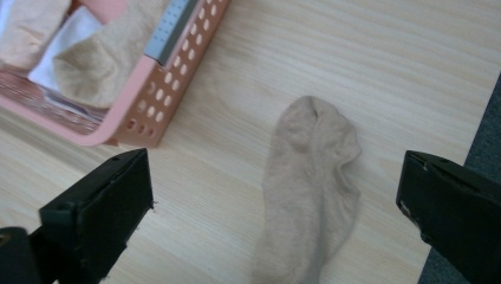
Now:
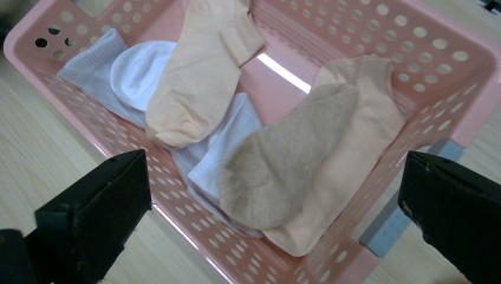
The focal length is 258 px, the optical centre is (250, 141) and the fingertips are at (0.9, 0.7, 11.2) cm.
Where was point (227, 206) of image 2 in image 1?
[66, 91]
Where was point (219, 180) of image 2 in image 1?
[54, 71]
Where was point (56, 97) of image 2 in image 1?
out of view
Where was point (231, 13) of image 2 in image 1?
out of view
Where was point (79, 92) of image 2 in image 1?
out of view
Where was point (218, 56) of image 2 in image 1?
out of view
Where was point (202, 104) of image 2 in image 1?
[38, 21]
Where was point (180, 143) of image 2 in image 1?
[29, 63]
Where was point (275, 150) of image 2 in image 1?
[111, 40]
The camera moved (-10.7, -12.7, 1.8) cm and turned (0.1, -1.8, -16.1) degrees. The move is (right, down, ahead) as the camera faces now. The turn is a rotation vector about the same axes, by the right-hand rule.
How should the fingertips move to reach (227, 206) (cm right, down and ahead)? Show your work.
Match in image 1: (66, 91)
Lens distortion: small
With the camera's turn undone = (66, 91) rotated by (-0.1, 1.8, 16.1) degrees = (98, 46)
Shift in y = 46 - 206 = -160 px
Pixels from centre = 46 - 141 = -95 px
Depth = (focal length * move down - pixels from centre * move ahead) / shift = (258 * (-12.7) - (-95) * 1.8) / (-160) = (-3276.6 - (-171)) / (-160) = -3105.6 / (-160) = 19.4 cm
Right of the camera = (x - centre x) * depth / focal length = (227 - 250) * 19.4 / 258 = -1.7 cm
Down from the camera = (y - centre y) * depth / focal length = (206 - 141) * 19.4 / 258 = 4.9 cm
From the fingertips = (right, down, depth) - fingertips = (-1.7, 4.9, 19.4) - (0.9, 0.7, 11.2) = (-2.6, 4.2, 8.2) cm
Is that point where the fingertips would close? no
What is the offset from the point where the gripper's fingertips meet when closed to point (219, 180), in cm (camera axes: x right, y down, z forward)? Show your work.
Match in image 1: (54, 71)
Lens distortion: small
With the camera's turn undone = (54, 71) rotated by (-0.1, 1.8, 16.1) degrees = (93, 24)
Shift in y = 24 - 180 = -156 px
Pixels from centre = 24 - 141 = -117 px
Depth = (focal length * move down - pixels from centre * move ahead) / shift = (258 * (-12.7) - (-117) * 1.8) / (-156) = (-3276.6 - (-210.6)) / (-156) = -3066 / (-156) = 19.7 cm
Right of the camera = (x - centre x) * depth / focal length = (219 - 250) * 19.7 / 258 = -2.4 cm
Down from the camera = (y - centre y) * depth / focal length = (180 - 141) * 19.7 / 258 = 3.0 cm
From the fingertips = (right, down, depth) - fingertips = (-2.4, 3.0, 19.7) - (0.9, 0.7, 11.2) = (-3.3, 2.3, 8.5) cm
Is that point where the fingertips would close? no
